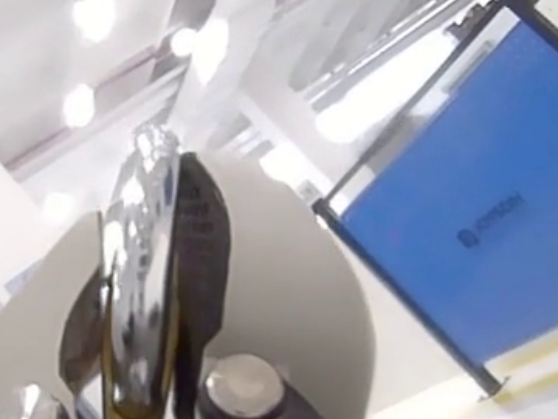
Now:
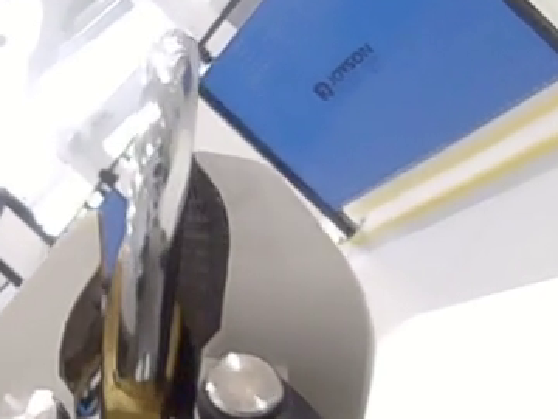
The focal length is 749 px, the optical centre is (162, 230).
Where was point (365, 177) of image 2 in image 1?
[510, 333]
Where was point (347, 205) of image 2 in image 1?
[490, 361]
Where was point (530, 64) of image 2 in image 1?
out of view
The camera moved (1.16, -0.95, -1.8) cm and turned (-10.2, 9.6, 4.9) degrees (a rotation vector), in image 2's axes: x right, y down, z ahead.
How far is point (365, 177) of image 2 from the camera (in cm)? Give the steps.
Match in image 1: (510, 333)
Lens distortion: small
With the camera's turn undone = (510, 333) rotated by (10.2, -9.6, -4.9) degrees = (367, 174)
Shift in y = 174 - 177 = -3 px, too small to triangulate
Depth by eye ≈ 306.2 cm
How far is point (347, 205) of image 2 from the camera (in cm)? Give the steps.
Match in image 1: (490, 361)
Lens distortion: small
With the camera's turn undone = (490, 361) rotated by (10.2, -9.6, -4.9) degrees = (350, 201)
Shift in y = 201 - 205 = -4 px, too small to triangulate
Depth by eye ≈ 323.3 cm
